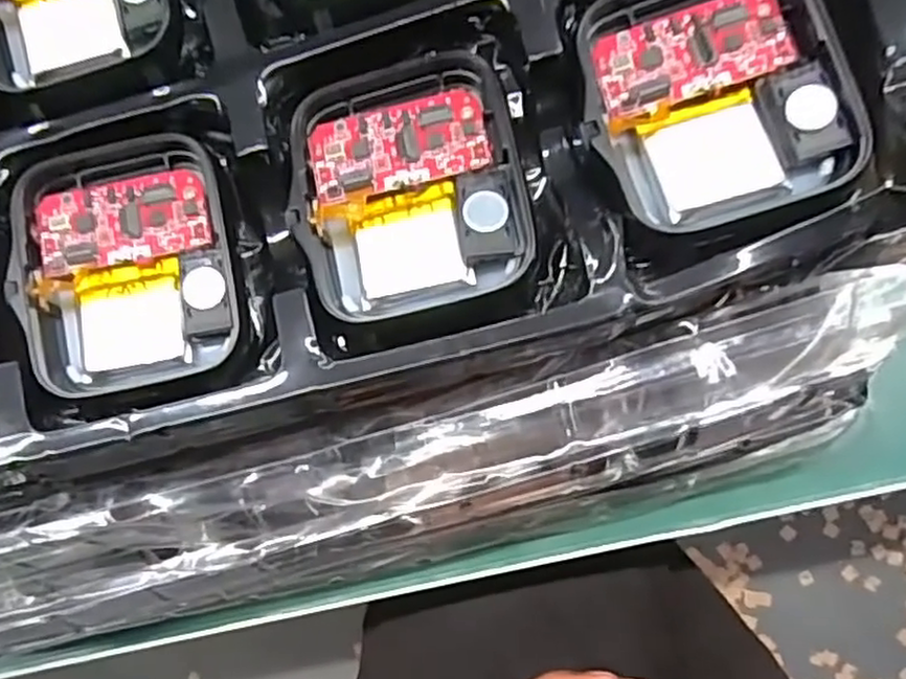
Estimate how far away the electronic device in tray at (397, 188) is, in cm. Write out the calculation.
Edges: (375, 72), (437, 306)
Actual size ≈ 4.1 cm
Size in the image = √((437 − 375)² + (306 − 72)²) = 242 px
Focal length ≈ 720 px
Depth = focal length × actual size / size in the image = 720 × 4.1 / 242 = 12.2 cm
